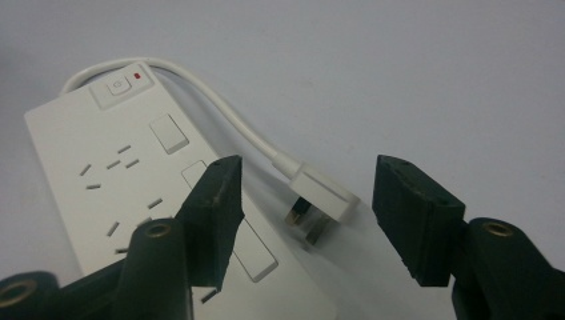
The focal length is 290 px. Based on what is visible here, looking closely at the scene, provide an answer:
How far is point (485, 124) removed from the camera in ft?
0.67

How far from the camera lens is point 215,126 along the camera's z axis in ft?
0.69

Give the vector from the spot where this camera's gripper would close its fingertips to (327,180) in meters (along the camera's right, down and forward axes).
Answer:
(0.014, 0.004, 0.034)

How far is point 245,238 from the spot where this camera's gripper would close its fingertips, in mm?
51

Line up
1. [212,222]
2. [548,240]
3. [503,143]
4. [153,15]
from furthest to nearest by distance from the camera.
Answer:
1. [153,15]
2. [503,143]
3. [548,240]
4. [212,222]

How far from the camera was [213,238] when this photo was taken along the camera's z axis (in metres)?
0.07

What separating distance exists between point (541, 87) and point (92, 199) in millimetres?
320

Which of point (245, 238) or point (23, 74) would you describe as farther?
point (23, 74)

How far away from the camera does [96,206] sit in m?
0.15

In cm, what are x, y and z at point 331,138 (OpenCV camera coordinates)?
(3.4, -1.5, 20.3)

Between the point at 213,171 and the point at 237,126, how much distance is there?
9.6cm

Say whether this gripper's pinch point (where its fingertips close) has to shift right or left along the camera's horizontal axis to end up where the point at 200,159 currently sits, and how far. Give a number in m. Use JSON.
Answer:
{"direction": "left", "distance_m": 0.056}

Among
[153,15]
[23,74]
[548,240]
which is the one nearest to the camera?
[548,240]

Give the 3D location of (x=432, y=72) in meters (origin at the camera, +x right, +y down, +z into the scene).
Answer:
(0.122, -0.070, 0.233)

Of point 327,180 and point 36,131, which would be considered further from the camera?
point 36,131

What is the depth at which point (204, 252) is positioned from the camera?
0.234 ft

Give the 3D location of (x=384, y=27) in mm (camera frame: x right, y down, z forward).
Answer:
(94, -122, 265)

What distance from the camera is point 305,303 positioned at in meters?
0.13

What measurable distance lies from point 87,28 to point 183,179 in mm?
223

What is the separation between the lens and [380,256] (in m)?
0.16

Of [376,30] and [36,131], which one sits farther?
[376,30]

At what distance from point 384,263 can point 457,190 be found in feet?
0.23

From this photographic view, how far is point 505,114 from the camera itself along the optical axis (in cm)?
21.0

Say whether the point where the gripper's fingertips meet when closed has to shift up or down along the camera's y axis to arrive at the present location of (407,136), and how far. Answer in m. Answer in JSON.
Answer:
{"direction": "up", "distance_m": 0.023}

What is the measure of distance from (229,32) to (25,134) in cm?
18.0

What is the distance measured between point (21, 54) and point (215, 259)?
1.018ft

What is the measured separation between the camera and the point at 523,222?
169 millimetres
